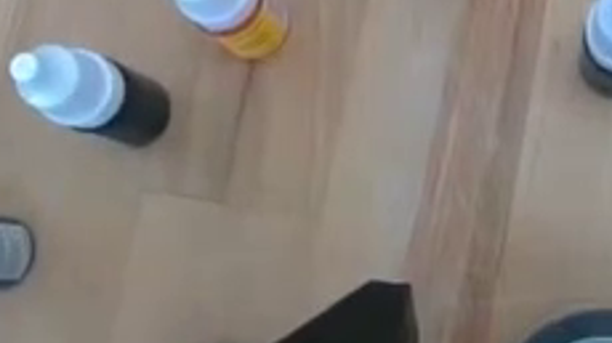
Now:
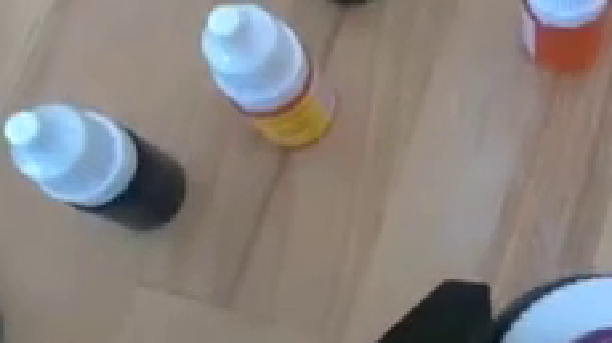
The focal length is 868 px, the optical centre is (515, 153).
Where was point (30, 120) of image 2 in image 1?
[30, 60]
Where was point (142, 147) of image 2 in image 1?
[127, 73]
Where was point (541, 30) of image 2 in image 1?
out of view
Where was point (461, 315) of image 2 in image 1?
on the gripper
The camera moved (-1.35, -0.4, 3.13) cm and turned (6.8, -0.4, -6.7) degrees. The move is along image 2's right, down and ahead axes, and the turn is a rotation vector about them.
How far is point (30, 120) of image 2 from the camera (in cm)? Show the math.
Match in image 1: (30, 60)
Lens distortion: small
Corrected for the turn = (30, 60) rotated by (-6.8, 0.4, 6.7) degrees = (50, 109)
Parallax in x = 50 - 30 = 20 px
Pixels from centre = 50 - 515 = -465 px
Depth = (focal length × move right - pixels from centre × move ahead) / parallax = (868 × (-1.35) - (-465) × 3.13) / 20 = (-1171.8 - (-1455.45)) / 20 = 283.65 / 20 = 14.2 cm
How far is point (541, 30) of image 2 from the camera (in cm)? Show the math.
Match in image 1: out of view, so can't triangulate
Estimated depth ≈ 18.0 cm
